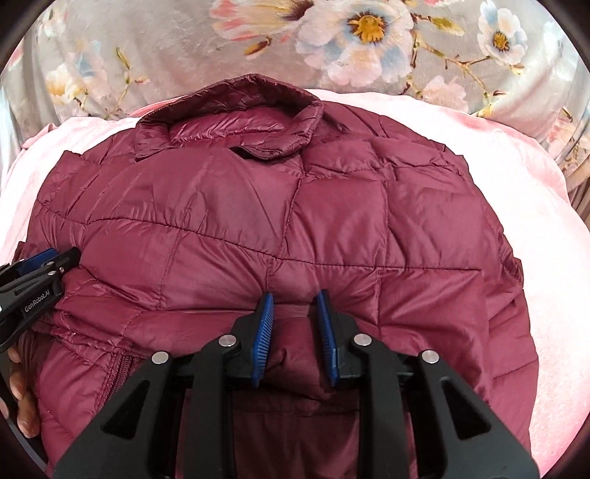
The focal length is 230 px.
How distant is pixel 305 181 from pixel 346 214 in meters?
0.048

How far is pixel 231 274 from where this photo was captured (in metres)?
0.130

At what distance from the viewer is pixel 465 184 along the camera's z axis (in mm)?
160

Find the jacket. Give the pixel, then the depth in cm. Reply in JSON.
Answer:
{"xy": [239, 190], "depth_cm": 15.2}

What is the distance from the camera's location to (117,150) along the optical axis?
235 millimetres

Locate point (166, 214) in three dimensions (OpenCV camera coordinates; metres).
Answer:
(-0.090, -0.018, 0.142)

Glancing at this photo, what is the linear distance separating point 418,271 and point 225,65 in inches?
17.76

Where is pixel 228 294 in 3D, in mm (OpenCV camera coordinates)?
(-38, 32, 128)

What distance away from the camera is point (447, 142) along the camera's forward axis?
11.72 inches

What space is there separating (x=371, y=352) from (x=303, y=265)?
0.239ft

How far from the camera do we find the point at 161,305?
119 mm

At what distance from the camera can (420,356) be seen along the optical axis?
0.215 ft

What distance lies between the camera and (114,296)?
4.61 inches

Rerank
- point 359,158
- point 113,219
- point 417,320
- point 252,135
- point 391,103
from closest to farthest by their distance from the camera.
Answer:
1. point 417,320
2. point 113,219
3. point 359,158
4. point 252,135
5. point 391,103

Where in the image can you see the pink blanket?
[516,206]

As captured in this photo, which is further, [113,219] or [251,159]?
[251,159]

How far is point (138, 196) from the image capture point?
145 mm

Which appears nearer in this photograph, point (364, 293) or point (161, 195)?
point (364, 293)

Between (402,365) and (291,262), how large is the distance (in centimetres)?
8.7
